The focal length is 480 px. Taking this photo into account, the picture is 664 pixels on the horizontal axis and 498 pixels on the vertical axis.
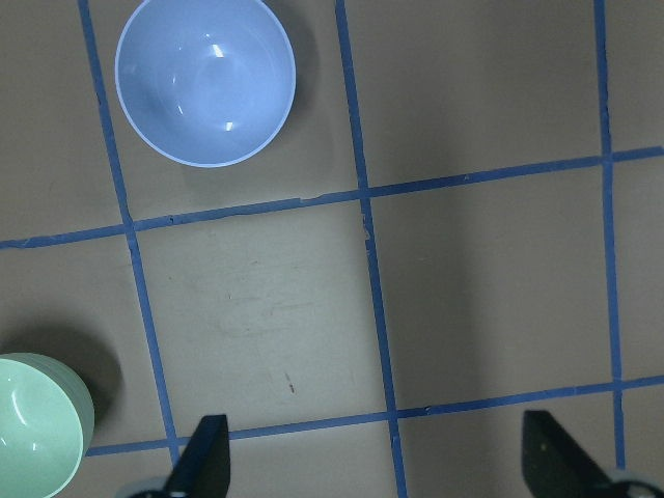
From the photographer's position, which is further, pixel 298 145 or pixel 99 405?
pixel 99 405

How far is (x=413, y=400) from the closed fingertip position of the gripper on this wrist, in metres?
0.374

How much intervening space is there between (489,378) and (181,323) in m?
0.328

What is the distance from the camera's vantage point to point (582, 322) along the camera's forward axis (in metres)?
0.496

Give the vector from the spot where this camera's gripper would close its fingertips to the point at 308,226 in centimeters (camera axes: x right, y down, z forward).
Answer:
(-3.9, -8.2, 32.5)

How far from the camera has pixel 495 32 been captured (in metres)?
0.454

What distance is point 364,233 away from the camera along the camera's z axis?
0.486 metres

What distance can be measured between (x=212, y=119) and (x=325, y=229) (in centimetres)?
15.2

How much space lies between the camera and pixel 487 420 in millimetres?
514

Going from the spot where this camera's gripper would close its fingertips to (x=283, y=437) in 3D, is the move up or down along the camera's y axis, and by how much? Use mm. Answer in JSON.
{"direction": "down", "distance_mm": 145}

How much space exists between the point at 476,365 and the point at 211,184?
0.331m

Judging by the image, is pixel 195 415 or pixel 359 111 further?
pixel 195 415

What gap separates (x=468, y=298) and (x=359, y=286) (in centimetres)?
11.2

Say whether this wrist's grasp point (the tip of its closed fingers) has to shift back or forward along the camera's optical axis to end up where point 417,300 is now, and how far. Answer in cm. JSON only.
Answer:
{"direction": "forward", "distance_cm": 33.5}

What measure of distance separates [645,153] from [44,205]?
60.1 centimetres

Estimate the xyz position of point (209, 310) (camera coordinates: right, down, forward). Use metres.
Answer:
(-0.131, 0.062, 0.501)

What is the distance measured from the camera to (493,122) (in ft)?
1.531

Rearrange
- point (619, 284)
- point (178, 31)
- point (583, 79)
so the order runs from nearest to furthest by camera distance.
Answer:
1. point (178, 31)
2. point (583, 79)
3. point (619, 284)

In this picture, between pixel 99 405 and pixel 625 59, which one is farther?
pixel 99 405

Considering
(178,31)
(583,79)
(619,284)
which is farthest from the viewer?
(619,284)

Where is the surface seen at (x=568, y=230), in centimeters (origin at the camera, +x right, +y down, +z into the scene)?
(23.3, -2.0, 48.2)

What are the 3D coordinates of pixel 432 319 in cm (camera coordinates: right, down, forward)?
(10.1, 7.0, 49.8)

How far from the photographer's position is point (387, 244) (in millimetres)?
487

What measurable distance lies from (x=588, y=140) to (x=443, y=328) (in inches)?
9.18

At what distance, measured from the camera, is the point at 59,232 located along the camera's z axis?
491 millimetres

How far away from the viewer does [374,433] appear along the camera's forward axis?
51.9cm

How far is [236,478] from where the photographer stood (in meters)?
0.530
